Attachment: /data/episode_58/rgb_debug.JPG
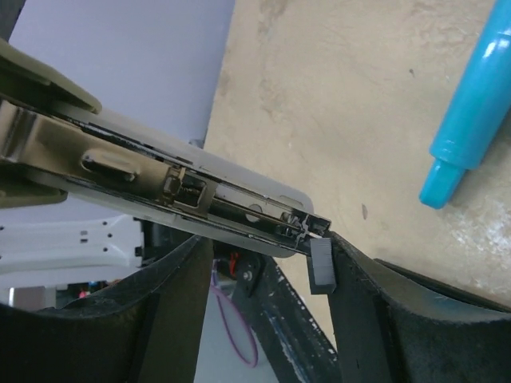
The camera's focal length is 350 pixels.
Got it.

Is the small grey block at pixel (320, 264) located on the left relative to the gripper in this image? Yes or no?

no

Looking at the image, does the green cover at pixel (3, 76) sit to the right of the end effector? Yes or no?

no

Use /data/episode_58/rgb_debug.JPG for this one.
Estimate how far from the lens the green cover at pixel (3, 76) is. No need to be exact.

about 78 mm

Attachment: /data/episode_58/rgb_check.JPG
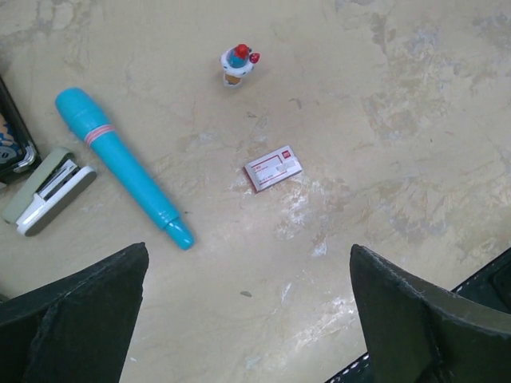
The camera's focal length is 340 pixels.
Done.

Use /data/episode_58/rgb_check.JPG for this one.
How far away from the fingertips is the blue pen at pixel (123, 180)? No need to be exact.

about 302 mm

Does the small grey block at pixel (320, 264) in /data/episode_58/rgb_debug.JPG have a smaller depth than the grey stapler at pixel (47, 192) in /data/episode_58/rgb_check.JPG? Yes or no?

yes

